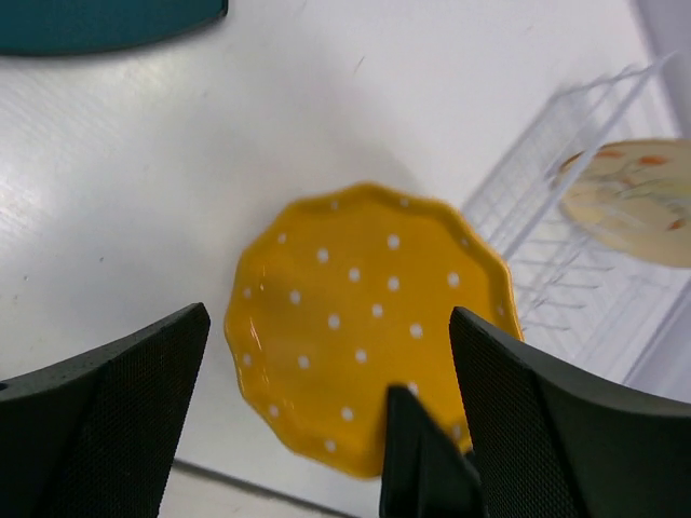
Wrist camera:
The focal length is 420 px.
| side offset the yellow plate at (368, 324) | right 2.2 cm |
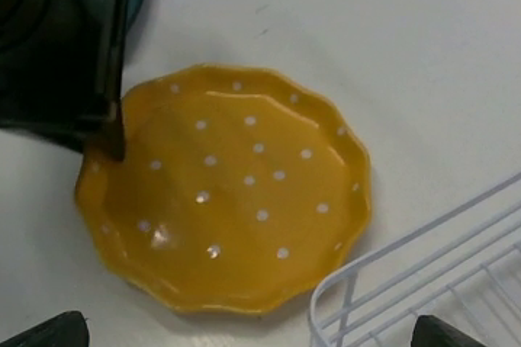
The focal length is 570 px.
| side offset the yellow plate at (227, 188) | left 2.4 cm |
